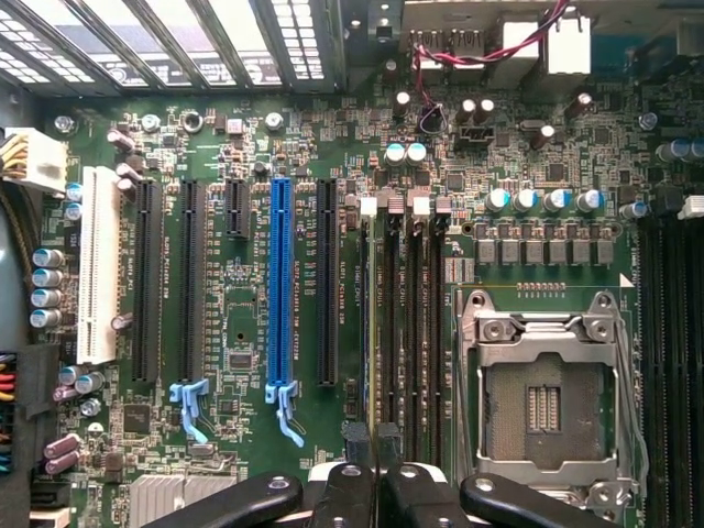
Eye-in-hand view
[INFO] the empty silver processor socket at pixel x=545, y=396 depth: 7.4 inches
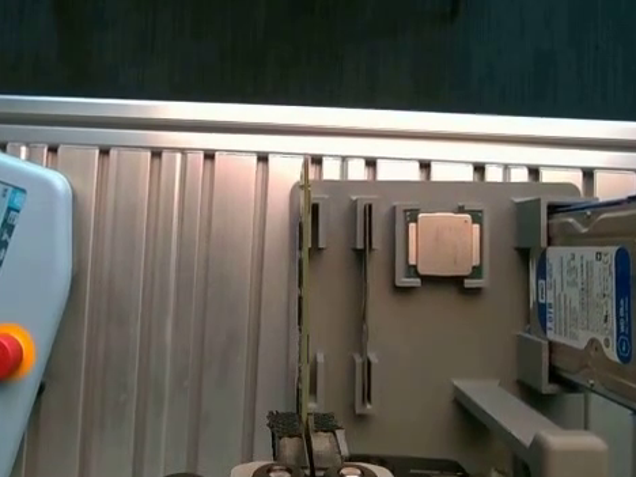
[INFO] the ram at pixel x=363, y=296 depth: 15.2 inches
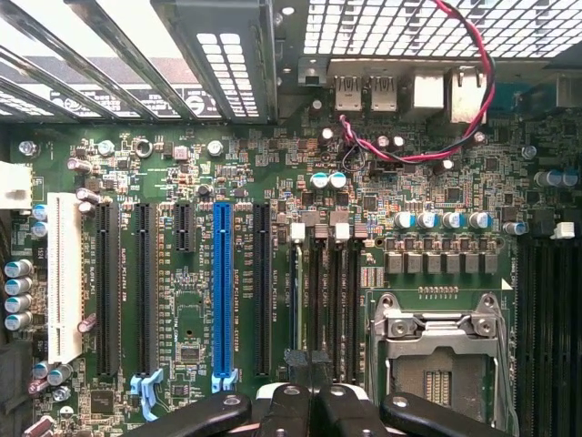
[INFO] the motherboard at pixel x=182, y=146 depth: 7.5 inches
